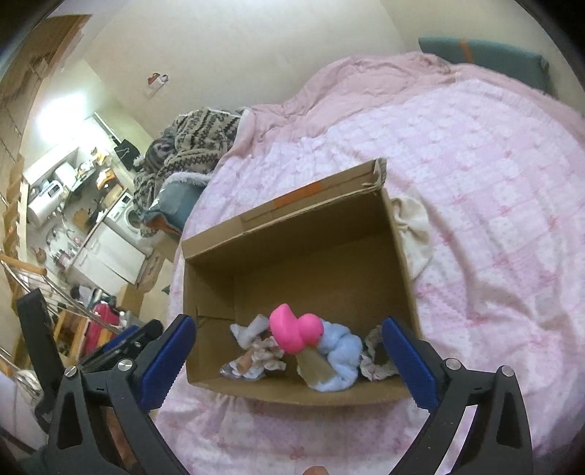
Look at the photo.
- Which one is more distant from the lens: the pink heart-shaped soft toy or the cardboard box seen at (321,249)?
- the cardboard box
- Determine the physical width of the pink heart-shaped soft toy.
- 5 centimeters
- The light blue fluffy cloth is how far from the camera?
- 20 centimeters
